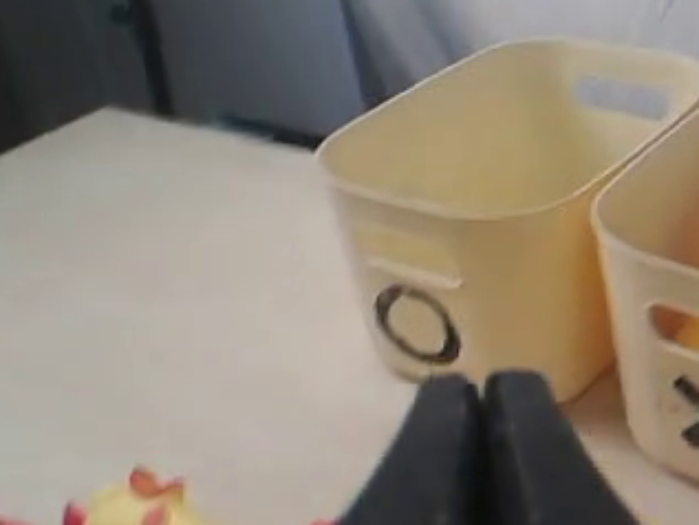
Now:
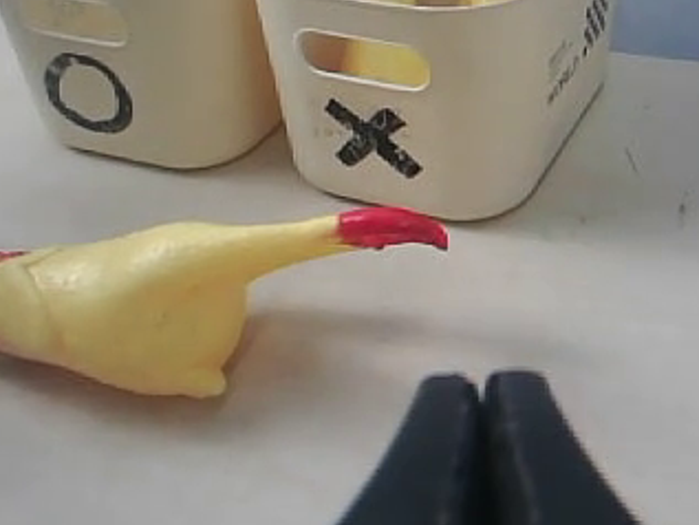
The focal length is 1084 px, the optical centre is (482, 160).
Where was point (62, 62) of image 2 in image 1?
[394, 293]
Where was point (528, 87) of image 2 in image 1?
out of view
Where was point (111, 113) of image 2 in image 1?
[439, 347]
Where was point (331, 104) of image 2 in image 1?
[681, 382]
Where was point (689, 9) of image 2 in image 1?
out of view
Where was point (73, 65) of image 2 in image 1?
[405, 297]
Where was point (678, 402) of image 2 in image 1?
out of view
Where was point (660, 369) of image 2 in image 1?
out of view
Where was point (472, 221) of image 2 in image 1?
out of view
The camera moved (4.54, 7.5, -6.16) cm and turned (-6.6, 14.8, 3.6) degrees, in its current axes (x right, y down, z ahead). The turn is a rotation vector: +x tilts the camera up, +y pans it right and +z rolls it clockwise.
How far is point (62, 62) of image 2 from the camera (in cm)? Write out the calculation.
Match in image 1: (394, 293)
Lens distortion: small
With the camera's turn undone = (394, 293) rotated by (6.6, -14.8, -3.6) degrees = (106, 185)
Shift in y = 185 - 62 = 123 px
Pixels from centre = 185 - 160 = 25 px
Depth = (focal length * move down - pixels from centre * move ahead) / shift = (1084 * 7.5 - 25 * (-6.16)) / 123 = (8130 - (-154)) / 123 = 8284 / 123 = 67.3 cm
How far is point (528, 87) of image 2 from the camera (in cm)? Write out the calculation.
Match in image 1: out of view, so can't triangulate
Depth ~ 59.4 cm
